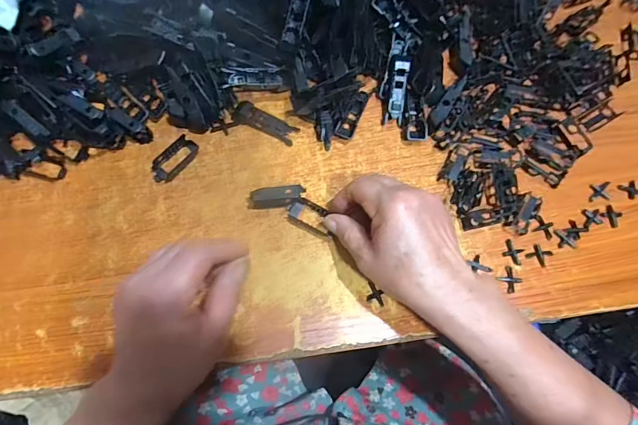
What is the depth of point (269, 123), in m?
0.36
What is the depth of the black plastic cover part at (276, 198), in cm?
34.0
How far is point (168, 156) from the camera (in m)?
0.35
